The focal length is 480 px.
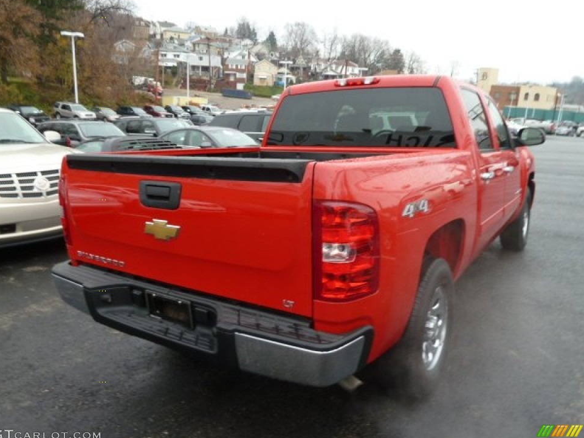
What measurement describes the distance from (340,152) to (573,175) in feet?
47.2

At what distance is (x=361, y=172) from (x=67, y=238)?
206 cm

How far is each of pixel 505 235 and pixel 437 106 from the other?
10.2 feet

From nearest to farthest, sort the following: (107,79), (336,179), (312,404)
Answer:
(336,179)
(312,404)
(107,79)

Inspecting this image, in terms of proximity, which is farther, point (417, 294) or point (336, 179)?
point (417, 294)

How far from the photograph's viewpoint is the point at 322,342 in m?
2.09

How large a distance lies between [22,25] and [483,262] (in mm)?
39358

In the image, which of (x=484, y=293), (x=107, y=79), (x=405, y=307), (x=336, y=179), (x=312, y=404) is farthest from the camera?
(x=107, y=79)

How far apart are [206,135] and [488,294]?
24.1 feet

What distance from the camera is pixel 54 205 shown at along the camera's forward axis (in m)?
5.23

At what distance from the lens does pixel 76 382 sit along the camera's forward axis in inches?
120

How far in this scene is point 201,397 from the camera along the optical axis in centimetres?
292

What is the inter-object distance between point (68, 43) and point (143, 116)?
121 feet

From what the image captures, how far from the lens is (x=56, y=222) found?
5.33m

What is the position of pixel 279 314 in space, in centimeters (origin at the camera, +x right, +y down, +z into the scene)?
(-6, 46, 226)

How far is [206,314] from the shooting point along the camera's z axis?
241 centimetres

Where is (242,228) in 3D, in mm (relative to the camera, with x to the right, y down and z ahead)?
(-229, 42, 2205)

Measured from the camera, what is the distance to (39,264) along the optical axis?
17.5 ft

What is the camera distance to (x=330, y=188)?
202cm

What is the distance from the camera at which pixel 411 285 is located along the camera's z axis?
95.3 inches

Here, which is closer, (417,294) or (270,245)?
(270,245)

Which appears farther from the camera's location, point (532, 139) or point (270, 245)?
point (532, 139)

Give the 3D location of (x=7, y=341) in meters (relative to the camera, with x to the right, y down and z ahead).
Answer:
(-2.13, 0.92, 3.55)
